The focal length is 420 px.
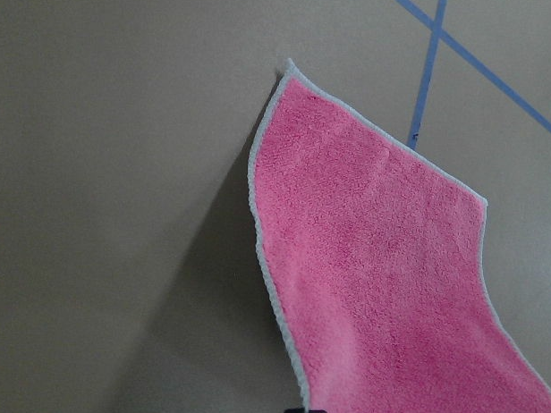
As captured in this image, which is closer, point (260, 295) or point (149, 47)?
point (149, 47)

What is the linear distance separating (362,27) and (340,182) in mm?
128

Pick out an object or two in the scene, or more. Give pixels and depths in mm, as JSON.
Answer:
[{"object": "pink cloth", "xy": [376, 263], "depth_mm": 304}]

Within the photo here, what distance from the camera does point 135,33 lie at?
23.9cm

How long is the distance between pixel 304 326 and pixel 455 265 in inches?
8.00

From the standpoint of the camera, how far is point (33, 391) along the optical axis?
0.663 ft

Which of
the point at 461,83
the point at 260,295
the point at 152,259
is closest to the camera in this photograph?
the point at 152,259

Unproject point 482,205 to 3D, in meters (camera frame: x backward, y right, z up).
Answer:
(-0.383, 0.191, 0.001)

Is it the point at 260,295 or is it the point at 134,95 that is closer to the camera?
the point at 134,95

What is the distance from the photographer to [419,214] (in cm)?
33.3

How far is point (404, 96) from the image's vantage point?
343 mm

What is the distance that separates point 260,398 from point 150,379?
7.3 cm

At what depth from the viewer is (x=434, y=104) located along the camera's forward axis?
36.2 cm

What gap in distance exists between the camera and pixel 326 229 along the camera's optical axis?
28.6cm

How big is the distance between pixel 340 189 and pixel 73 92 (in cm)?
17.7

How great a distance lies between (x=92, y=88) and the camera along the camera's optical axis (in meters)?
0.225

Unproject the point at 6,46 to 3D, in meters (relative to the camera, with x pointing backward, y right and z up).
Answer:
(-0.206, -0.134, 0.080)

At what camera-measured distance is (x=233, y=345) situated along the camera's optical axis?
255mm
